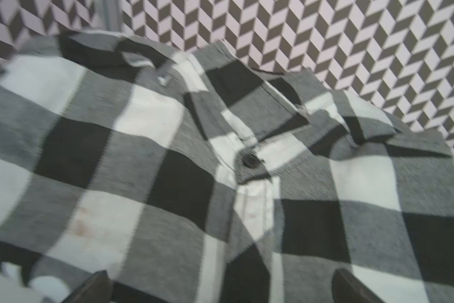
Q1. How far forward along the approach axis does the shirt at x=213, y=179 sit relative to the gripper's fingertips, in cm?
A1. 5.8

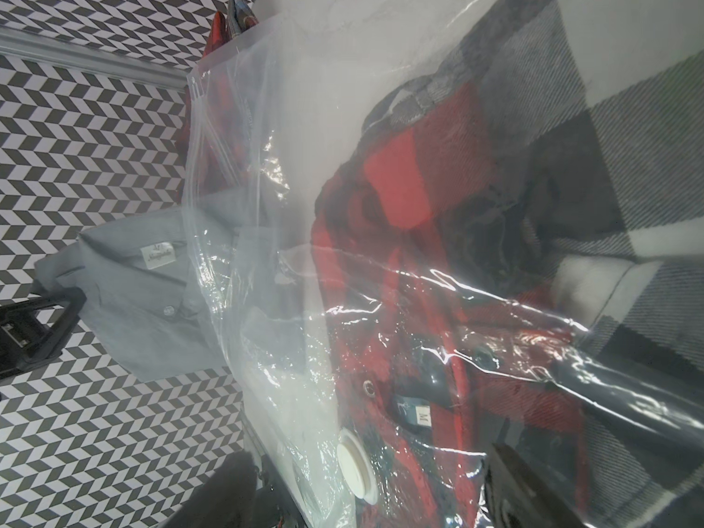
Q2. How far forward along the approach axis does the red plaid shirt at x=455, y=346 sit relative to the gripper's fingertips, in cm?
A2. 5.8

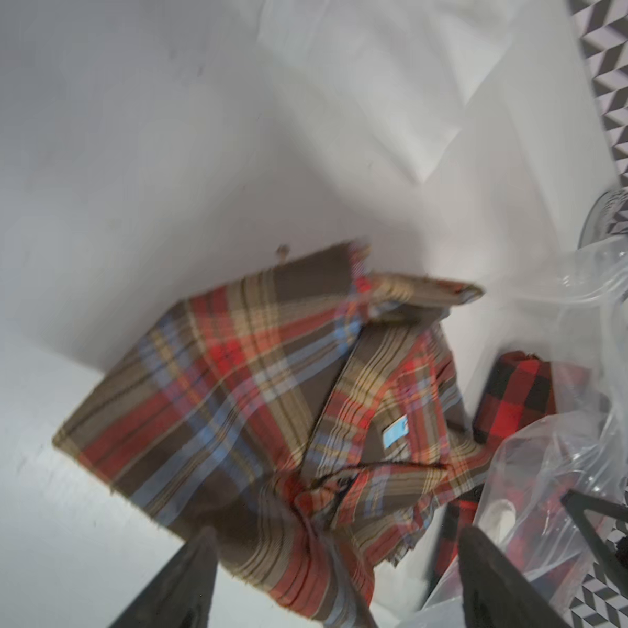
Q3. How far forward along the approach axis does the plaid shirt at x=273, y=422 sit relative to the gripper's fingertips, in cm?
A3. 11.6

